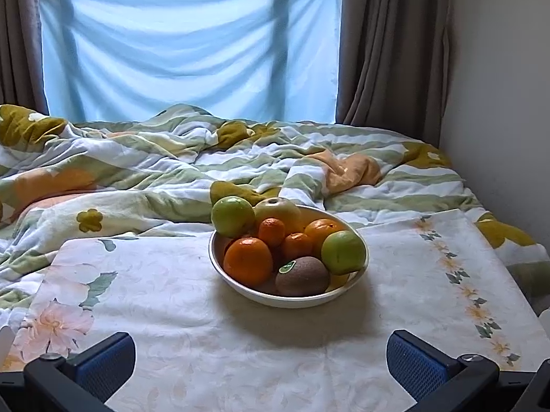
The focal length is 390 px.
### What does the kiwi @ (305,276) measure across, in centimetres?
6.0

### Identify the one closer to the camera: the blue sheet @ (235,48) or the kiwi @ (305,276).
kiwi

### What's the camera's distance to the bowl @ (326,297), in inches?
16.2

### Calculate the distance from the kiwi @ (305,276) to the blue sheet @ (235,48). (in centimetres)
136.2

